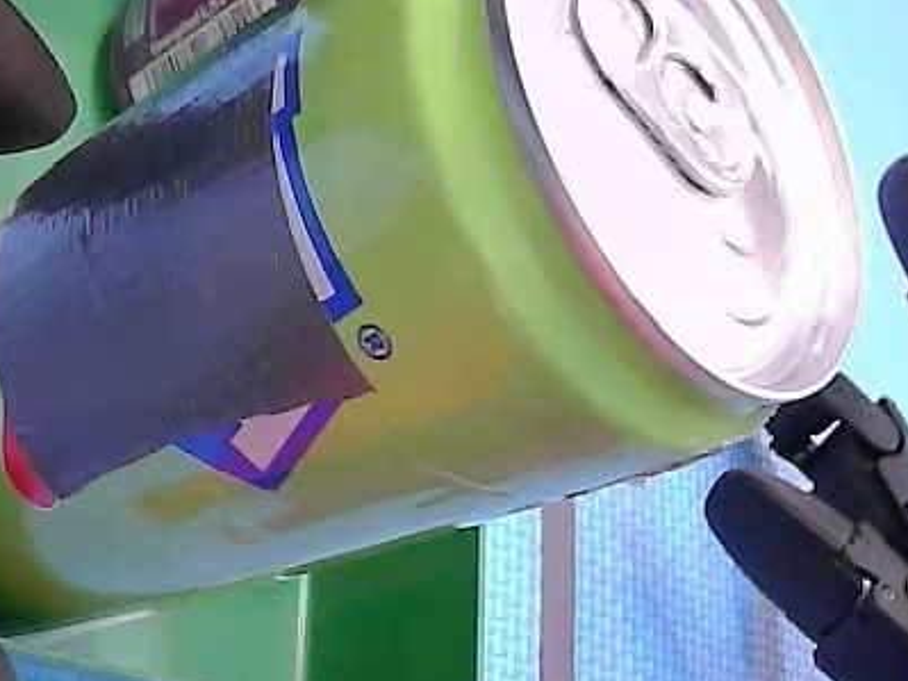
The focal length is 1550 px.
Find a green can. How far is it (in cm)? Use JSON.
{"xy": [488, 242], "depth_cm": 11.3}
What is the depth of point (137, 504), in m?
0.159
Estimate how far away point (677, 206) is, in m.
0.119
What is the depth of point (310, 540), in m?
0.154
